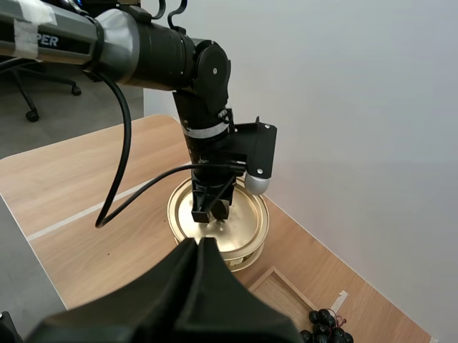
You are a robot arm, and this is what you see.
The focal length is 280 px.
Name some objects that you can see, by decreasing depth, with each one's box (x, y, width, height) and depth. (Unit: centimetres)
- black office chair: [7, 67, 75, 55], 166.1 cm
- wooden tray: [249, 267, 68, 65], 50.1 cm

